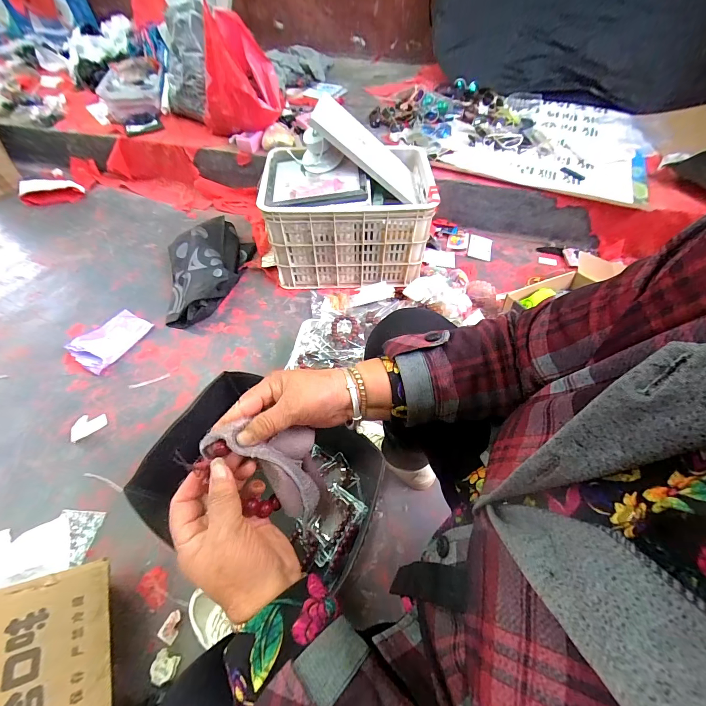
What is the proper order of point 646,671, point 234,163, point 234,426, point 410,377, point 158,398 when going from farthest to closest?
1. point 234,163
2. point 158,398
3. point 410,377
4. point 234,426
5. point 646,671

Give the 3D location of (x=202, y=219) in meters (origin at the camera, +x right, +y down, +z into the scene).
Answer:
(-0.669, -0.594, 1.435)

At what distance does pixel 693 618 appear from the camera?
12.0 cm

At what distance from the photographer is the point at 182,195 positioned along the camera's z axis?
5.139ft

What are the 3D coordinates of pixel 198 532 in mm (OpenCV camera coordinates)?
(-118, 137, 247)

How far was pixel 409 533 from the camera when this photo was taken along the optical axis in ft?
2.324

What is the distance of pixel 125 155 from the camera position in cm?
148.4

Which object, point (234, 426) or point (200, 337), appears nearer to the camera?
point (234, 426)

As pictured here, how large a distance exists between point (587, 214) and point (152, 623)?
5.458 ft

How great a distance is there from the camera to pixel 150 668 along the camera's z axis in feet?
1.889

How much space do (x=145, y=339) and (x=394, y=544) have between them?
91.6 cm

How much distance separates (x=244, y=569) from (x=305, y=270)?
0.950 metres

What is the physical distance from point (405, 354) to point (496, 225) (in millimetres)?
1154

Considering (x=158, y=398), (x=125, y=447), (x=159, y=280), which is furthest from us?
(x=159, y=280)

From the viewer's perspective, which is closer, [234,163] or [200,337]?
[200,337]

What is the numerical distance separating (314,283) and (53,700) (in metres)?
1.021

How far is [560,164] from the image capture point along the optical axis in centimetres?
121.8

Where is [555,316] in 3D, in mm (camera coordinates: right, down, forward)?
(178, -32, 284)

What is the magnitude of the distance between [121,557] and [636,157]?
2.010m

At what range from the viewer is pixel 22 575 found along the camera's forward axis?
0.649m

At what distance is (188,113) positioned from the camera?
1.506 meters

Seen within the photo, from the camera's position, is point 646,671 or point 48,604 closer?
point 646,671

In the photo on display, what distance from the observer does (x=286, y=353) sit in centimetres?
96.8
